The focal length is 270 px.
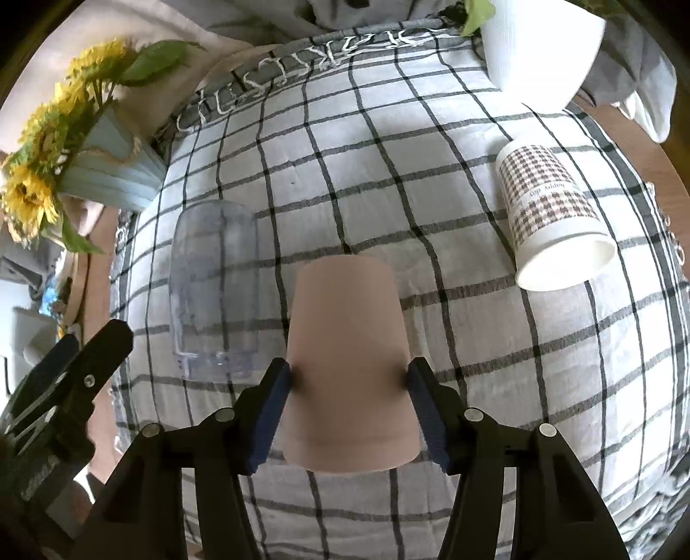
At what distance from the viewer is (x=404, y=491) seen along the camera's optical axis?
0.477ft

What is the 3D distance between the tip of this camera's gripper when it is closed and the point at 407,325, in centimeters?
6.1

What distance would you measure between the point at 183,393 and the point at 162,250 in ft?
0.559

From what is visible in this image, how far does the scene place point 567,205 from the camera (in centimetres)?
10.2

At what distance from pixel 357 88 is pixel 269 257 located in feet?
0.756

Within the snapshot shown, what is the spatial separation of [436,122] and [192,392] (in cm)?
34.5

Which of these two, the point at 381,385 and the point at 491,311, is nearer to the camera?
the point at 381,385

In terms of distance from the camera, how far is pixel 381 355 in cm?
10.1

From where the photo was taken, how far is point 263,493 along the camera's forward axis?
16.8 cm

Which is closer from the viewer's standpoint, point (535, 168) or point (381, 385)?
point (381, 385)

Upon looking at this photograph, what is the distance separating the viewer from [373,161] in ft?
0.690

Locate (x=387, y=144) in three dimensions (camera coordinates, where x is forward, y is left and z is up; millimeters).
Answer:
(212, -35, 137)

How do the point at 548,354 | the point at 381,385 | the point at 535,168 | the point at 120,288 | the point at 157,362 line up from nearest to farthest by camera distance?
the point at 381,385 → the point at 535,168 → the point at 548,354 → the point at 157,362 → the point at 120,288

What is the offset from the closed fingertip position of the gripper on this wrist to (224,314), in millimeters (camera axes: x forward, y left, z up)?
(31, 82, 24)

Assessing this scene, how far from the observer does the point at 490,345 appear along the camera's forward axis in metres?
0.156

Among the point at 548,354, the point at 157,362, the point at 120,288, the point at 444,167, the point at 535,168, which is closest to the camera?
the point at 535,168

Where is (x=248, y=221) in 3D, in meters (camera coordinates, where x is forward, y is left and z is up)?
(0.184, 0.075, 0.056)

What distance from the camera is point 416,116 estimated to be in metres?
0.212

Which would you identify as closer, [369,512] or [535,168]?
[535,168]

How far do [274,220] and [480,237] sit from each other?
17.0 centimetres

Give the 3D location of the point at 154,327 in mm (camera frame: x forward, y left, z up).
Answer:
(235, 215, -35)

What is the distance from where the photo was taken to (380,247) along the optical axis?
0.624 feet

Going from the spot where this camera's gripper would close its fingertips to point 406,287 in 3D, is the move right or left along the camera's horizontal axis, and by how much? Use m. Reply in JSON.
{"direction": "right", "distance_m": 0.038}

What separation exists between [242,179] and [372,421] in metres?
0.263

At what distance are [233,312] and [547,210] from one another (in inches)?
7.97

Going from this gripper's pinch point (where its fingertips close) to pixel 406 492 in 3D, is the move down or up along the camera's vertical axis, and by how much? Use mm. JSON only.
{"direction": "down", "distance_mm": 101}

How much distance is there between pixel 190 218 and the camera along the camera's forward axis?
0.155m
